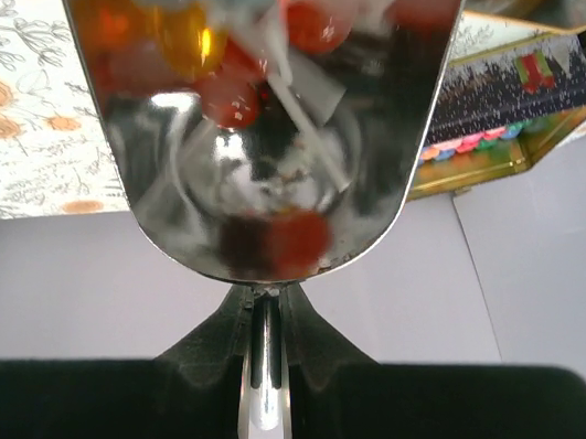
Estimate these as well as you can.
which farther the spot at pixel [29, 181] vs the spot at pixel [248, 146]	spot at pixel [29, 181]
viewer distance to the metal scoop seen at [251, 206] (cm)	11.8
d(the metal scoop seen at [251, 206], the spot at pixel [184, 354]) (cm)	5.2
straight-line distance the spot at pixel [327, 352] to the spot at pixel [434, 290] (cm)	67.3
